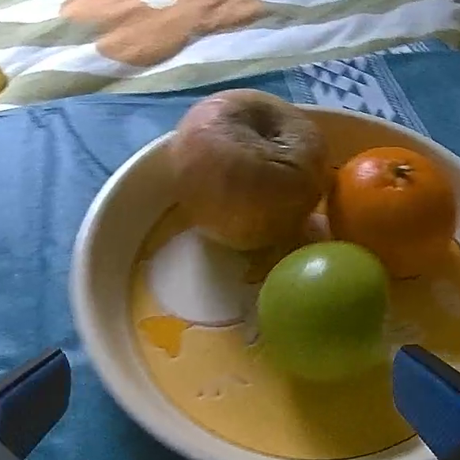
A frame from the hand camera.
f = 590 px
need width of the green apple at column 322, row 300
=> About 4.8 cm, judging by the image.
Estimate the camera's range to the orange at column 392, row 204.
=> Somewhere near 24.2 cm.
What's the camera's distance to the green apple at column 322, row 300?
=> It's 20.6 cm away.
